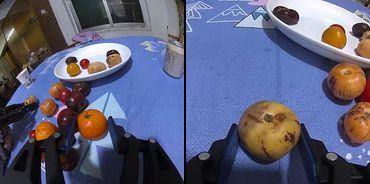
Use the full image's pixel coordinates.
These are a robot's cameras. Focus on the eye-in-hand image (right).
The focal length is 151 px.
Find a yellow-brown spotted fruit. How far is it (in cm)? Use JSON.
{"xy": [269, 130], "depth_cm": 9.2}
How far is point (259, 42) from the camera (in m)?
0.215
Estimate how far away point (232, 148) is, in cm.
9.7
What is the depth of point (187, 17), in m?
0.259
